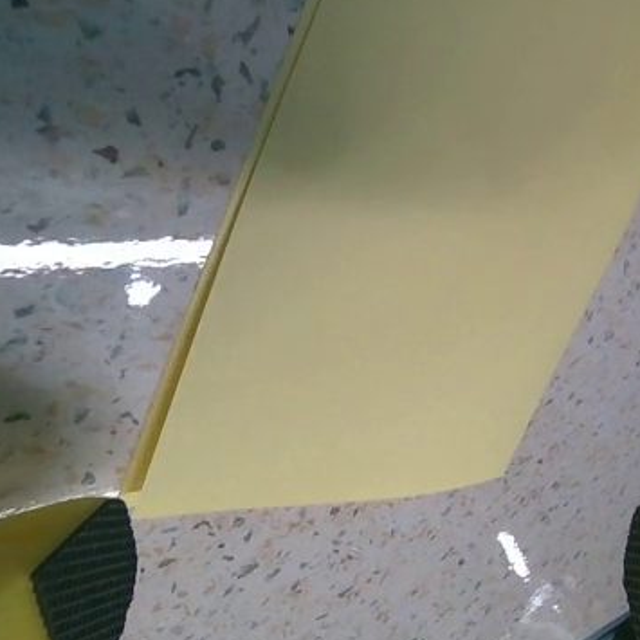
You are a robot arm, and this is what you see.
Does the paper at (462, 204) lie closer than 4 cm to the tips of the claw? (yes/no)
No

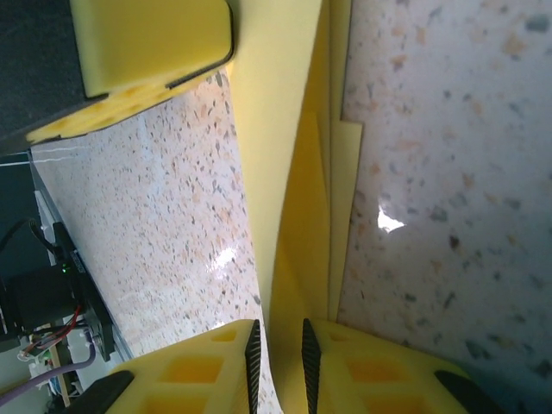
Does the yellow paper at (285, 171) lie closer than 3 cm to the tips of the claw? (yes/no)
No

